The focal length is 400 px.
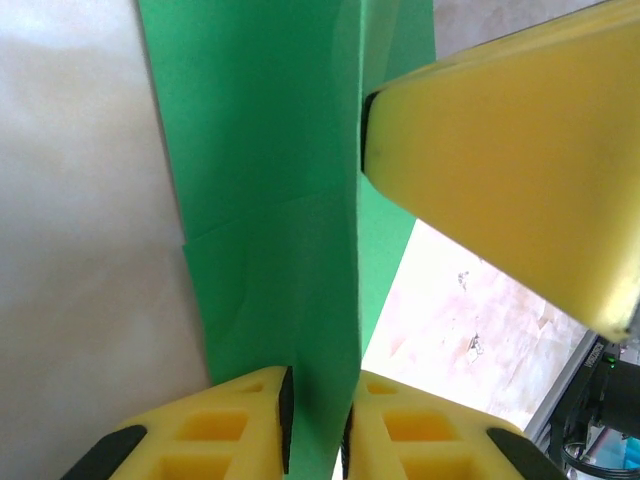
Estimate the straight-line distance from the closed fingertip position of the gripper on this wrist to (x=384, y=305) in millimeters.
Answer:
44

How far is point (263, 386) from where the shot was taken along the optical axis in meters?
0.080

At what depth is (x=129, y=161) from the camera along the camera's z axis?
7.0cm

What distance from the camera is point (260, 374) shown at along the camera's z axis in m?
0.084

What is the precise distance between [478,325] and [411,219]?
0.084 meters

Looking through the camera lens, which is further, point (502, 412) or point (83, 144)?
point (502, 412)

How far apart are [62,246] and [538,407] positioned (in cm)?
31.8

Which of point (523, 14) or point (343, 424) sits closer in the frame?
point (343, 424)

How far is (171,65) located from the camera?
0.070 m

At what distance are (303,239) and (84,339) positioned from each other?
0.145 ft

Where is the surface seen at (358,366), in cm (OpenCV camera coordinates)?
(0.8, 2.3, 7.3)

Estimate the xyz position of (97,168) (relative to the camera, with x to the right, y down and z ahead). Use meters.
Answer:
(-0.037, -0.013, 0.066)

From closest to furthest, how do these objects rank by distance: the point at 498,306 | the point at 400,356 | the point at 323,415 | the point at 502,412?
the point at 323,415 → the point at 400,356 → the point at 498,306 → the point at 502,412

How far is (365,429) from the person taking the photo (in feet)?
0.211

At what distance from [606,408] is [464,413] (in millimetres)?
377

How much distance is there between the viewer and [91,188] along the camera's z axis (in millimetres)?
66

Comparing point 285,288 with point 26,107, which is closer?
point 26,107

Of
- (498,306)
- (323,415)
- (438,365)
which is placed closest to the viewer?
(323,415)

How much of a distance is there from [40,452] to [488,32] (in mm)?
184

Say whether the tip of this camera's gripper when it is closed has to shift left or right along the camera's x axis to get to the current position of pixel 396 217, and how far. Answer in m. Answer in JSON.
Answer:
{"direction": "right", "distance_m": 0.025}

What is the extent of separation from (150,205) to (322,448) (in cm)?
6.2

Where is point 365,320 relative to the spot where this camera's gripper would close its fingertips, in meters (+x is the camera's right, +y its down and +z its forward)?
(0.015, -0.010, 0.028)

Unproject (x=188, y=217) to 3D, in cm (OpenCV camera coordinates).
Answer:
(-2.5, -0.5, 7.8)

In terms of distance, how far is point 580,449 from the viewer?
1.126 ft

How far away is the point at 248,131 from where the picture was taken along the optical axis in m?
0.081

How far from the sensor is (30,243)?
0.061m

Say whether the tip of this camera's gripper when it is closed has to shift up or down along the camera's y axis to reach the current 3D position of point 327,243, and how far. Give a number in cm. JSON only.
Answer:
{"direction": "up", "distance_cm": 3.4}
